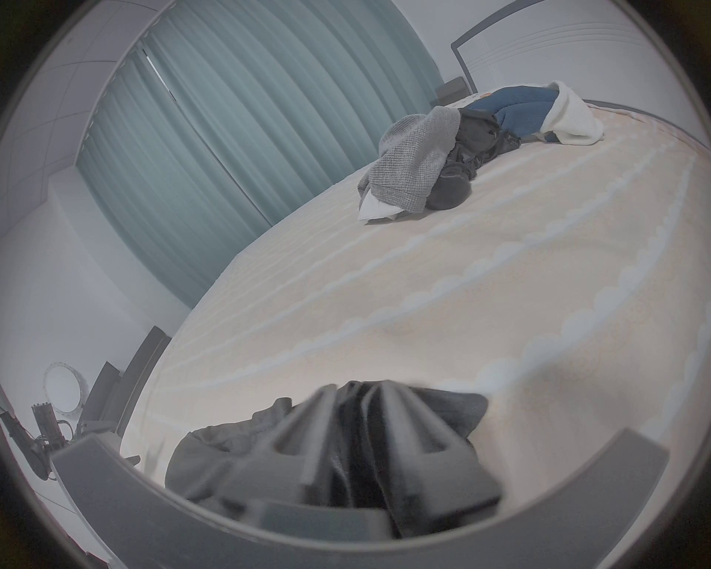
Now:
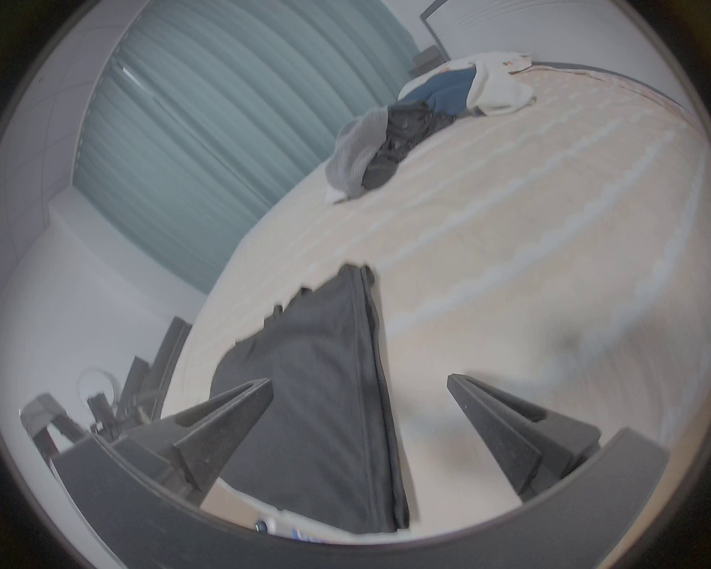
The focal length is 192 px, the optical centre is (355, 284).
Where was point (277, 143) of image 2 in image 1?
[289, 159]
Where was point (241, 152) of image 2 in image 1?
[250, 162]
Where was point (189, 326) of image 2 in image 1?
[168, 338]
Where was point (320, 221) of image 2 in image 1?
[350, 246]
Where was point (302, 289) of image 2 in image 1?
[350, 394]
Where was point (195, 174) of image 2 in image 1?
[198, 178]
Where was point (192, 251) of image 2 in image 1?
[182, 260]
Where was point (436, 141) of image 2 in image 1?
[513, 162]
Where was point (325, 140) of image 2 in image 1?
[340, 162]
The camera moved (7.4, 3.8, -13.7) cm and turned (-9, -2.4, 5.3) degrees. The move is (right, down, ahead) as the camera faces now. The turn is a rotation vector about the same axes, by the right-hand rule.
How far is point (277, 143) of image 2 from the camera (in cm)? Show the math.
Match in image 1: (289, 159)
Lens distortion: too large to triangulate
Depth ~ 118.6 cm
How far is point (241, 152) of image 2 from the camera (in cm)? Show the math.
Match in image 1: (250, 162)
Lens distortion: too large to triangulate
Depth ~ 117.8 cm
